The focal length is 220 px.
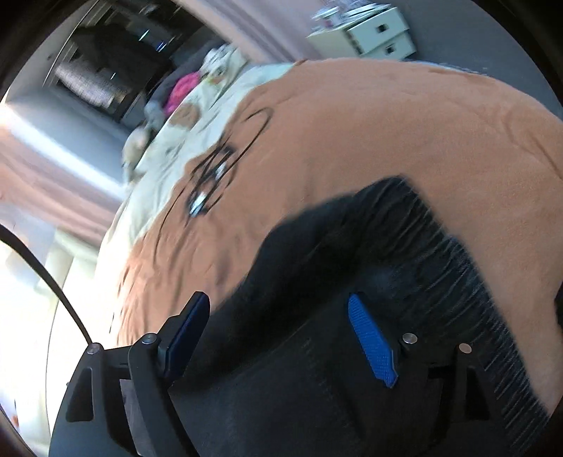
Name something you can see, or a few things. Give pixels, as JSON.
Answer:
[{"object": "pants", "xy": [369, 246]}]

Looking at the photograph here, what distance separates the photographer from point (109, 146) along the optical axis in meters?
1.087
